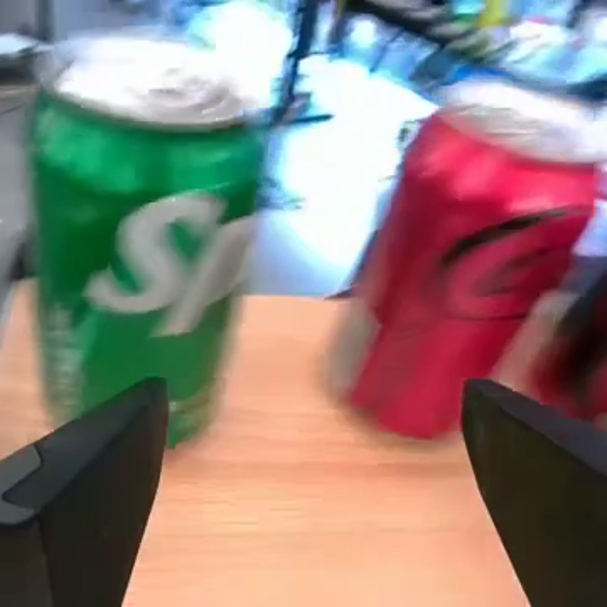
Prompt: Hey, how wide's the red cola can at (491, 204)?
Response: 52 mm

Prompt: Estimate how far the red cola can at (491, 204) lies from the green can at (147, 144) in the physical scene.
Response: 91 mm

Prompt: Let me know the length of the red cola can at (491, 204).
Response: 121 mm

